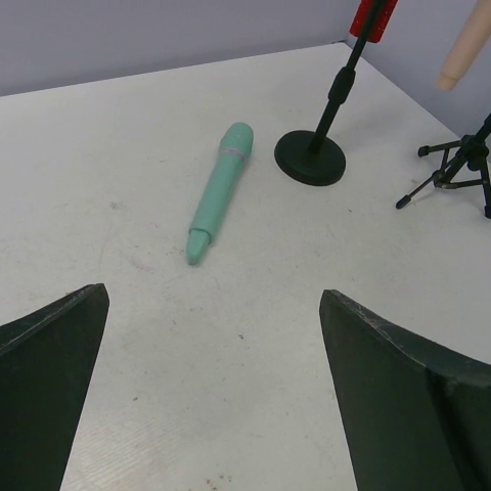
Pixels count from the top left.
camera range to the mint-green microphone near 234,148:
21 inches
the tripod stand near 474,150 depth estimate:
21 inches
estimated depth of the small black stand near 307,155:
23 inches
